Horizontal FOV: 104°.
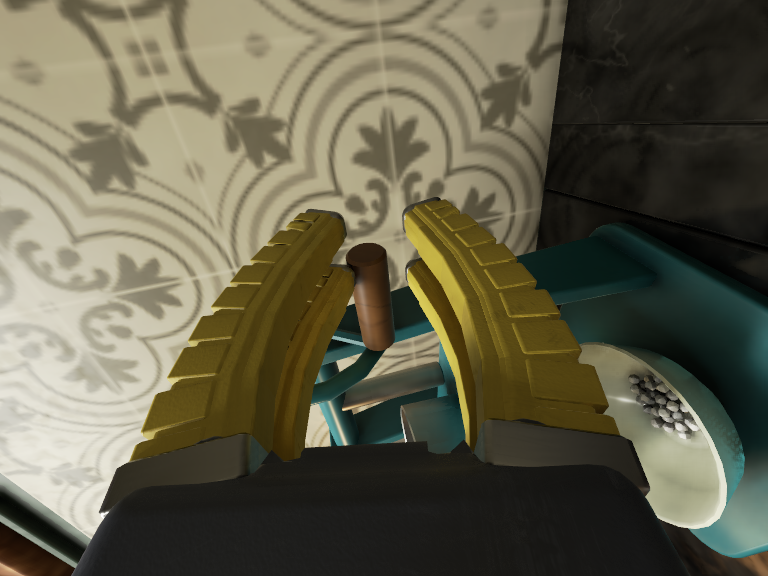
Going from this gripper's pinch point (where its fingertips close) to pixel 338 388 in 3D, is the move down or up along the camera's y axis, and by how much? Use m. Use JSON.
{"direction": "down", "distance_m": 0.078}

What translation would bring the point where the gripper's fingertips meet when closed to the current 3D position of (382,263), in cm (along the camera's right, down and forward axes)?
(0.2, 0.5, 0.9)

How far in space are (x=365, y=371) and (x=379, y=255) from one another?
7.7 cm

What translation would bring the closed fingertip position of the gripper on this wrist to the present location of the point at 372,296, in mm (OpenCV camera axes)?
(-3, 22, 18)

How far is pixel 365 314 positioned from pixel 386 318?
0.01 meters

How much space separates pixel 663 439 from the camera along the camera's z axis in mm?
269

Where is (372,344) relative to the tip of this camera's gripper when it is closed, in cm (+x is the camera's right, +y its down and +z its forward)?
(-0.4, 5.4, 4.5)

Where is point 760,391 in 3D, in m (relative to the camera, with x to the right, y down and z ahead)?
(0.256, 0.070, 0.204)

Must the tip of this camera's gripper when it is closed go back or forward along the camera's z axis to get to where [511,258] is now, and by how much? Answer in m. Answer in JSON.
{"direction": "back", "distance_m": 0.051}

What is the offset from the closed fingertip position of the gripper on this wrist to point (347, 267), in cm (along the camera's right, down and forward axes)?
(-1.5, 0.8, 0.6)

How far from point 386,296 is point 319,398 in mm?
72

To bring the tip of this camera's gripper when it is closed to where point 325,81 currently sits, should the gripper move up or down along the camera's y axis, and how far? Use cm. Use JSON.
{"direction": "up", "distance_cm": 18.0}

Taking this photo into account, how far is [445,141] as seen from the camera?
1.104ft

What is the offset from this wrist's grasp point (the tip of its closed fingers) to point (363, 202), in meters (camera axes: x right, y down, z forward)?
(-0.021, -0.082, 0.203)

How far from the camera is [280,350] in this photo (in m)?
0.09

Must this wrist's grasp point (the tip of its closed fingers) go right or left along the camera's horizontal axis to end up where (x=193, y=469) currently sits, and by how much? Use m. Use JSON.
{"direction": "left", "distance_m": 0.032}

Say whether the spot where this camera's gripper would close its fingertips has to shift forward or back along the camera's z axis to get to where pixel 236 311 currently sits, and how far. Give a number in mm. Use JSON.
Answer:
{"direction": "back", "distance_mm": 57}

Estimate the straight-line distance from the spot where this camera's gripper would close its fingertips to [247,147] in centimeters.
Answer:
23.8

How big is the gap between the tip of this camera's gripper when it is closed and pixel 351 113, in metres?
0.23

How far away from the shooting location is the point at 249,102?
28.4 cm
